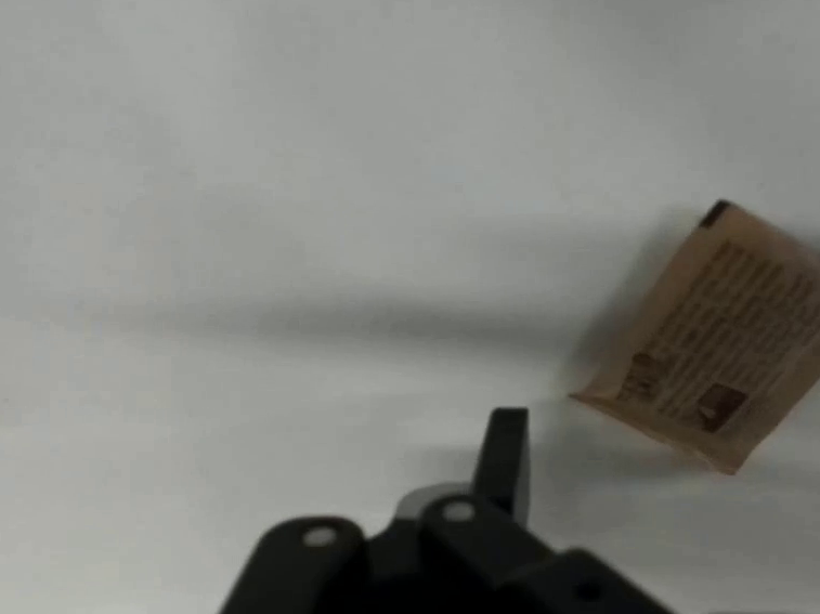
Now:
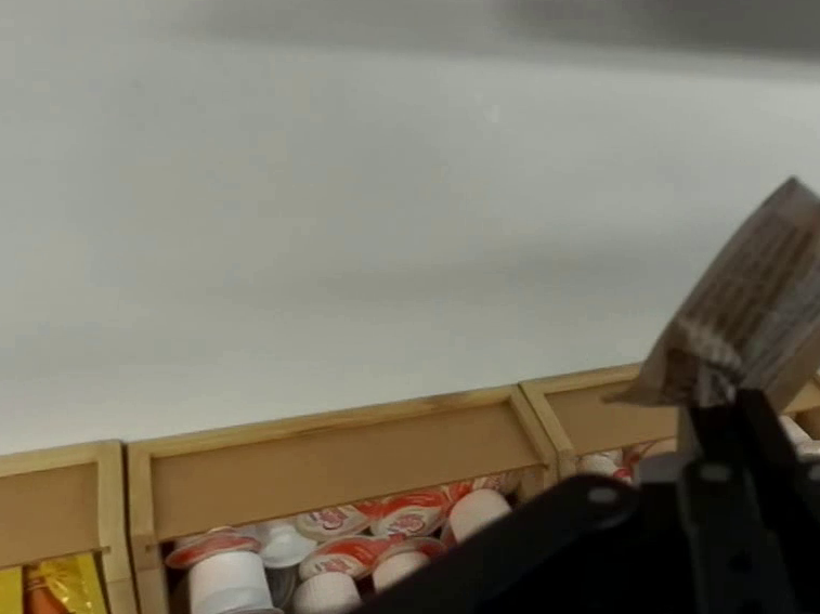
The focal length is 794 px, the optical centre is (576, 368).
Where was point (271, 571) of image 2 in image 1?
out of view
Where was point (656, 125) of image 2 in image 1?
out of view
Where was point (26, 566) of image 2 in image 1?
out of view
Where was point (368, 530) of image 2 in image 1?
out of view
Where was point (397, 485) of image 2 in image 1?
out of view
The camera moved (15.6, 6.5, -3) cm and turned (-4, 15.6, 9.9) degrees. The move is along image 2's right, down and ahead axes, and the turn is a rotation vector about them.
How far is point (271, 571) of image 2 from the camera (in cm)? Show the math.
In image 1: out of view, so can't triangulate
Depth: about 33.5 cm
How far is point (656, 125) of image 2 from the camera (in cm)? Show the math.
In image 1: out of view, so can't triangulate
Depth: about 31.7 cm
